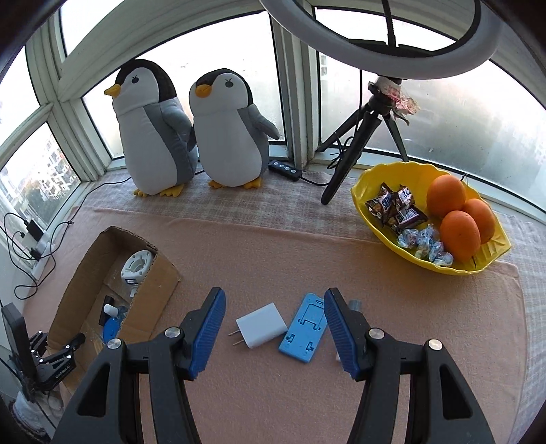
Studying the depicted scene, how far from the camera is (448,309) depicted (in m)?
0.196

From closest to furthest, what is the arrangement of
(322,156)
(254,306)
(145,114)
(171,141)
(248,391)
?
(248,391) → (254,306) → (145,114) → (171,141) → (322,156)

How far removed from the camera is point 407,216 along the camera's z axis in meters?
0.265

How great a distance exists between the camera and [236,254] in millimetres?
290

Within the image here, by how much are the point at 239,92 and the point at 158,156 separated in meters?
0.197

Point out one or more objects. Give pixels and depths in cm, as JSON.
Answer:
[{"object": "box", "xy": [143, 301], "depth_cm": 20.6}, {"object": "tripod", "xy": [365, 133], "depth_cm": 24.3}, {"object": "white charger", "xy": [260, 324], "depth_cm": 20.9}, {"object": "yellow bowl", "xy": [375, 191], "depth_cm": 30.0}, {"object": "blue phone stand", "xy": [305, 331], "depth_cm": 21.2}]

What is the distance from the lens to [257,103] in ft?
1.129

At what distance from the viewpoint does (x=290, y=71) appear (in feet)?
0.801

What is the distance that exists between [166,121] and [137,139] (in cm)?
6.8

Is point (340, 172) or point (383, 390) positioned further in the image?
point (340, 172)

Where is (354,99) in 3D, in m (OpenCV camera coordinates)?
(0.141, -0.241, 0.293)

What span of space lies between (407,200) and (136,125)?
475mm

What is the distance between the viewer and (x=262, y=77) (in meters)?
0.298

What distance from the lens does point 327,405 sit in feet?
0.538

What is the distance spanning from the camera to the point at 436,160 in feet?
1.074

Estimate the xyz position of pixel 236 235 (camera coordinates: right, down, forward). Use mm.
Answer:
(-55, -2, 310)

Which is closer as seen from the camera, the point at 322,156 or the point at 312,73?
the point at 312,73

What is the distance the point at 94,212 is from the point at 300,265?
0.558 m
